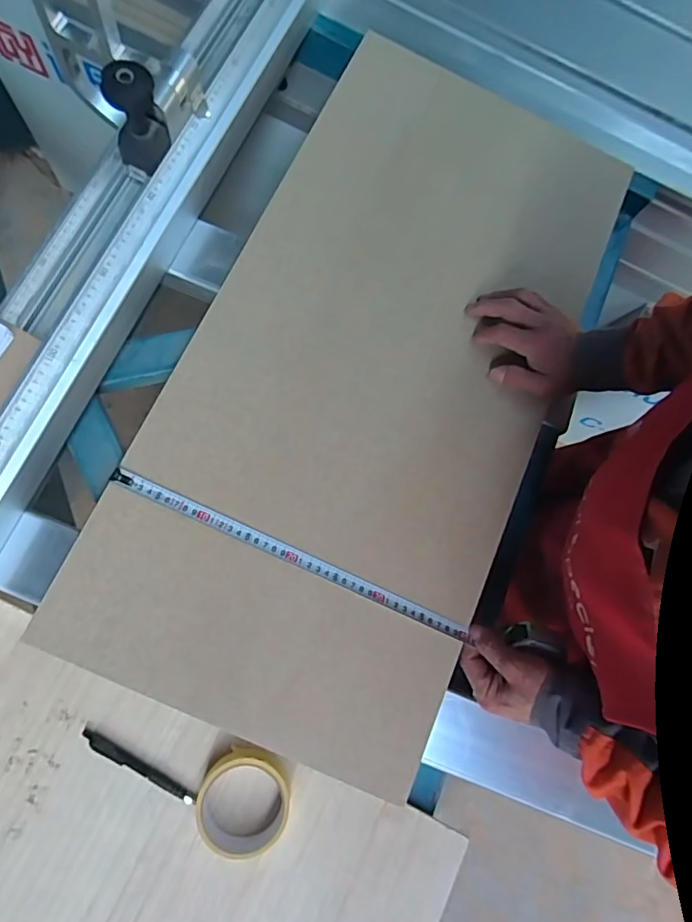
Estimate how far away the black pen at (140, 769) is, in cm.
53.4
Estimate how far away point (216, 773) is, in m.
0.512
